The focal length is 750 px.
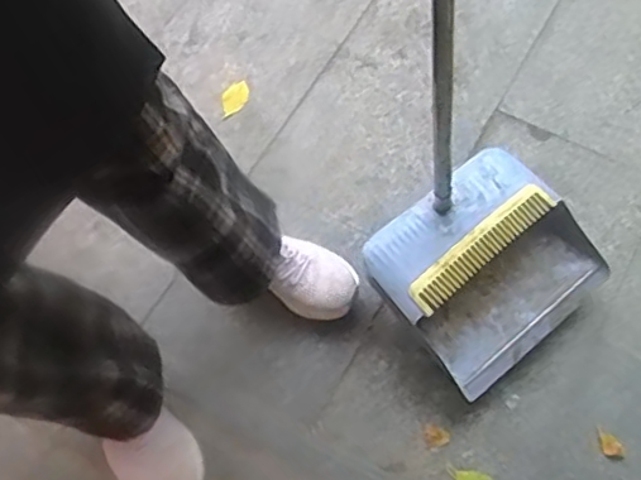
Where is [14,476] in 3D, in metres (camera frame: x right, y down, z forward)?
(-0.424, 0.332, 1.111)

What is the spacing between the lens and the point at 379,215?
119.6cm

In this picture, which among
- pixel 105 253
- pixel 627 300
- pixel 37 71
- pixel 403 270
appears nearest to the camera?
pixel 37 71

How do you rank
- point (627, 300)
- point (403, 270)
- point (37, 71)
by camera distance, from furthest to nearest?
point (627, 300), point (403, 270), point (37, 71)

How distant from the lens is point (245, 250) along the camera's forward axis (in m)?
0.94

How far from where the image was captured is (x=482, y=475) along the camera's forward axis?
1.02 metres

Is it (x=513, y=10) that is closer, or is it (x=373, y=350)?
(x=373, y=350)

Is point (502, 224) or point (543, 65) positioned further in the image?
point (543, 65)

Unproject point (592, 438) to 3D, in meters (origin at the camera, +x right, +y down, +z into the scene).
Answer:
(0.381, 0.281, 1.017)

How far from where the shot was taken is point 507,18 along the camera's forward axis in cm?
133.5

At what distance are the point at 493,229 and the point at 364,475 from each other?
389 mm

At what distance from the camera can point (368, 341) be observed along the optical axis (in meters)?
1.11

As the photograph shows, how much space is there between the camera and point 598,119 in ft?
4.08

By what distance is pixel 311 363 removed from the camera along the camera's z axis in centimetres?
113.1

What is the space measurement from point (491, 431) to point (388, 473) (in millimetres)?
156

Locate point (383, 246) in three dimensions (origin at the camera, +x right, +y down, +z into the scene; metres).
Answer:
(0.087, 0.010, 1.018)

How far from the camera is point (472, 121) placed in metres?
1.28

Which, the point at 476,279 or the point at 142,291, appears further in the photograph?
the point at 142,291

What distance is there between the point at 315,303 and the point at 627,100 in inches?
25.59

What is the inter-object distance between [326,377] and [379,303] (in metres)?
0.13

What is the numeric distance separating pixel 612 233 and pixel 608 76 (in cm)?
30.1

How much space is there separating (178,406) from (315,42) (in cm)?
68.4

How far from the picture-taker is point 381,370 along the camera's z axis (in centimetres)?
109.9
